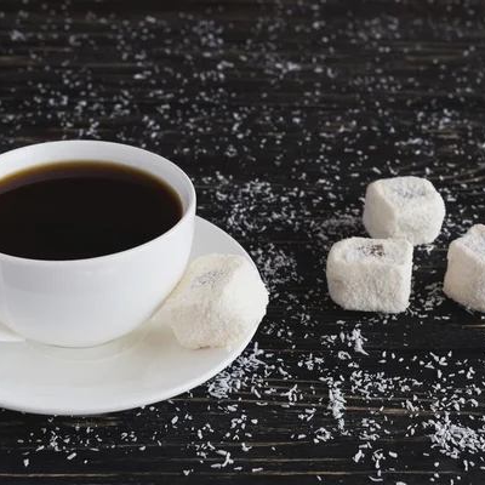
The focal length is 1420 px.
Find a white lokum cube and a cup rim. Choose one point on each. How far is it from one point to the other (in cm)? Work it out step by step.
White lokum cube: pixel (216, 302), depth ≈ 56.7 cm
Cup rim: pixel (86, 261), depth ≈ 53.8 cm
Offset in the image plane ≈ 5.1 cm
Depth offset = 56.7 - 53.8 = 2.9 cm
Distance = √(offset in the image plane² + depth offset²) = √(5.1² + 2.9²) = 5.9 cm
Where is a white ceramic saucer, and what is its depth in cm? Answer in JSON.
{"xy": [55, 365], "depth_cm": 55.6}
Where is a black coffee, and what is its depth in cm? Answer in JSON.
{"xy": [73, 210], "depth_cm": 58.9}
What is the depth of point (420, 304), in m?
0.643
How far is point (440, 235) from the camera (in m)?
0.699
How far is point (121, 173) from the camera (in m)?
0.614
